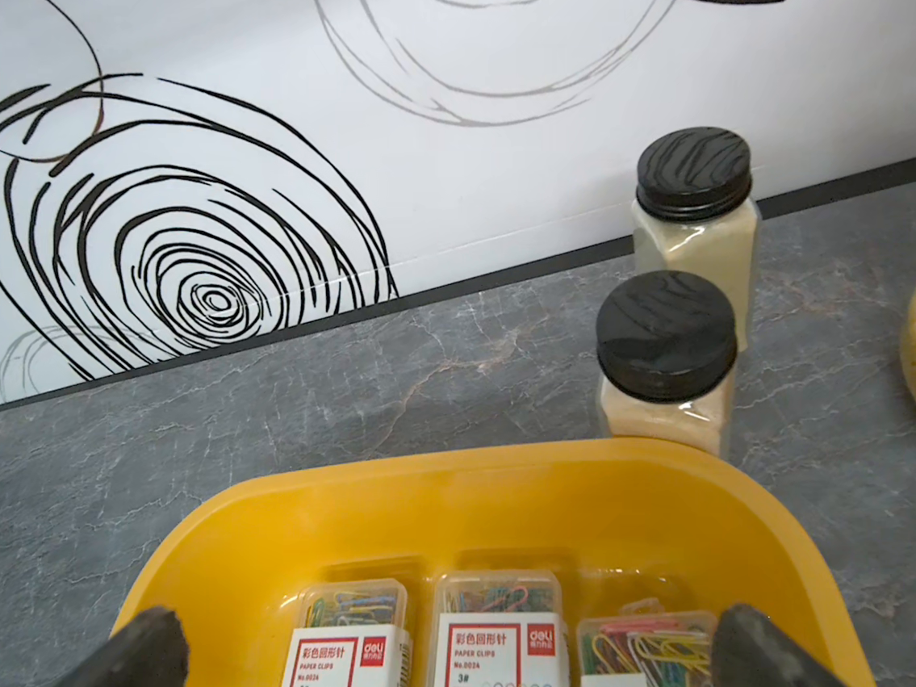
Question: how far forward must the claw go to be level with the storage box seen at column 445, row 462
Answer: 101 millimetres forward.

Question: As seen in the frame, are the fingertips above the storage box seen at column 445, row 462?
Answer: No.

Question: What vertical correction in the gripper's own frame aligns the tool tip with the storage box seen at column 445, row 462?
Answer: 49 millimetres down.

